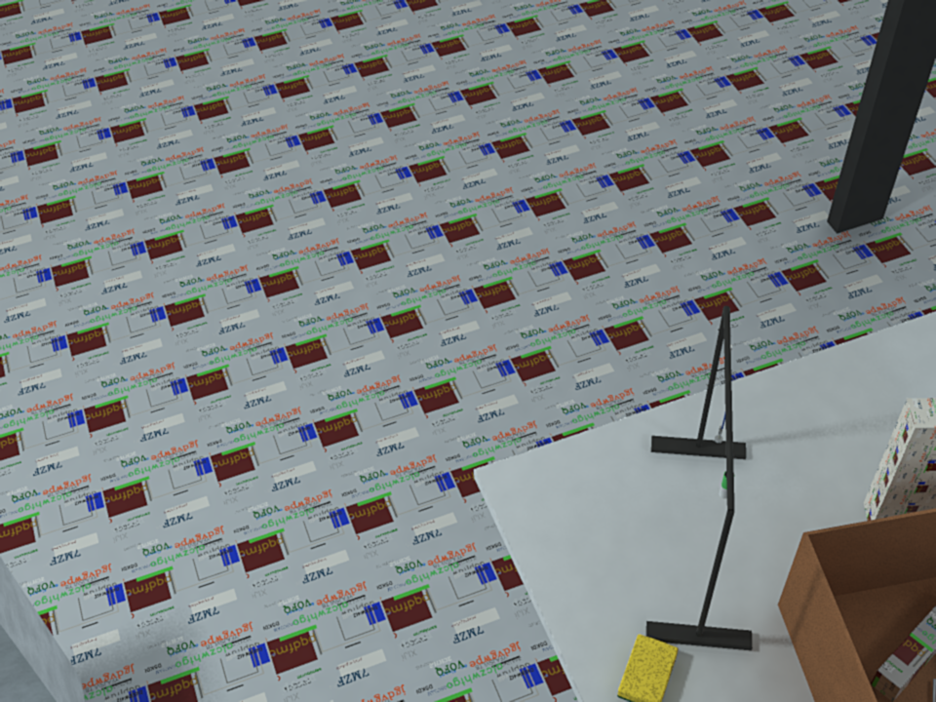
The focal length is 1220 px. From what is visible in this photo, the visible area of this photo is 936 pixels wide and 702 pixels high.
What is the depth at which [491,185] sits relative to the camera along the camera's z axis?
3780 millimetres

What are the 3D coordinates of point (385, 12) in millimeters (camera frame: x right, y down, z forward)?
(-295, -1213, 4363)

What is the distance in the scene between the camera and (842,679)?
1.668 metres

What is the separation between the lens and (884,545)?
5.905 ft

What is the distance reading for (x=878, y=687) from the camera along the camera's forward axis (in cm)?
180.0

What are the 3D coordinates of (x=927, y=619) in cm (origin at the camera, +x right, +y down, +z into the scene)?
(68.8, 40.2, 182.3)

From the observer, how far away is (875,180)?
3.474 m

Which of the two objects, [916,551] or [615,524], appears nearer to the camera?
[916,551]

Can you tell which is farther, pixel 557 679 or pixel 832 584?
pixel 557 679

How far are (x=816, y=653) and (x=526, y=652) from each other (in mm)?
1135

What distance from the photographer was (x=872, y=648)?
72.75 inches

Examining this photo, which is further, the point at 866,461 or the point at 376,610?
the point at 376,610

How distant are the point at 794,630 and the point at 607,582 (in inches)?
11.48

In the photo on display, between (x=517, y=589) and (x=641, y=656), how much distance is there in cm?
109.0

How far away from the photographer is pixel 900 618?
73.92 inches

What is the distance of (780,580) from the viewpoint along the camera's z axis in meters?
1.928

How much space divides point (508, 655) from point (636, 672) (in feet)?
3.351
